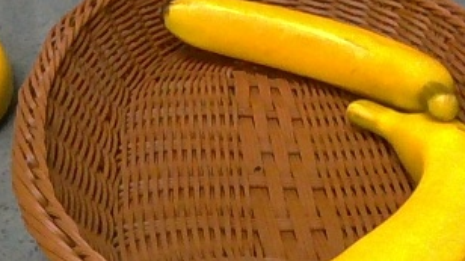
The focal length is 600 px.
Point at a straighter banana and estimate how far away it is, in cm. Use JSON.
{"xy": [308, 49], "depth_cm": 37.1}
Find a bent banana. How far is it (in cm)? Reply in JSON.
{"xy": [400, 258], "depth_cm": 21.9}
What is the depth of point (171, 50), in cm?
42.2
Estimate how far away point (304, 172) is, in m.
0.320
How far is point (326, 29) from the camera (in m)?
0.374
